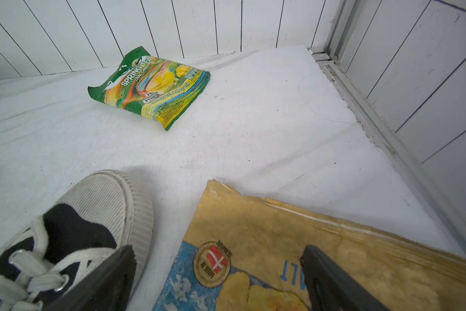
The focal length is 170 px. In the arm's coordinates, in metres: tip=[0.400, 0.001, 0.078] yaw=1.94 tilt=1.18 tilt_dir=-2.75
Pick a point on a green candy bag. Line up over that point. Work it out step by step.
Green candy bag: pixel (151, 89)
Where the gripper would land: (224, 271)
Offset right in the image ≈ -0.109 m
Offset up in the image ≈ 0.223 m
Image right, in the arm's axes = (cos(yaw), sin(yaw)) = (cos(1.94), sin(1.94)) = (-0.361, 0.933)
Image up, in the arm's axes = (-sin(yaw), cos(yaw)) = (-0.933, -0.361)
Move = offset right × image right + offset up × image up = -0.109 × (-0.361, 0.933) + 0.223 × (-0.933, -0.361) = (-0.169, -0.182) m
New position = tip + move = (0.400, 0.001) + (-0.169, -0.182) = (0.231, -0.181) m
Distance to move = √((-0.169)² + (-0.182)²) = 0.248 m
Lined up before moving (within 0.02 m)? 0.248 ≥ 0.02, so no
